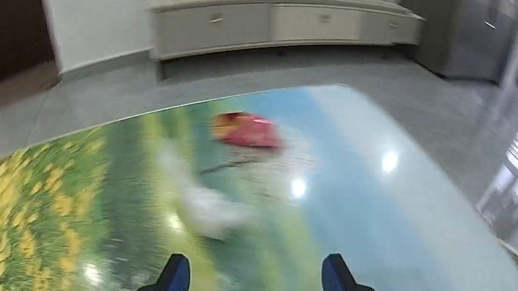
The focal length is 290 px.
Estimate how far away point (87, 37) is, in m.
1.345
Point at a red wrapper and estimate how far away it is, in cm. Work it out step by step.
Position in the image: (246, 130)
Edge pixels: (213, 126), (277, 132)
Size in the image = sqrt((277 - 213)**2 + (132 - 126)**2) = 64 px
Physical size ~ 6.6 cm
Depth = focal length * physical size / size in the image = 290 * 6.6 / 64 = 29.9 cm
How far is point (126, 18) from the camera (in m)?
1.359
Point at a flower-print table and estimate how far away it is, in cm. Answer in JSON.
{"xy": [403, 223], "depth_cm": 24.4}
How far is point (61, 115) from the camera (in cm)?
121.4
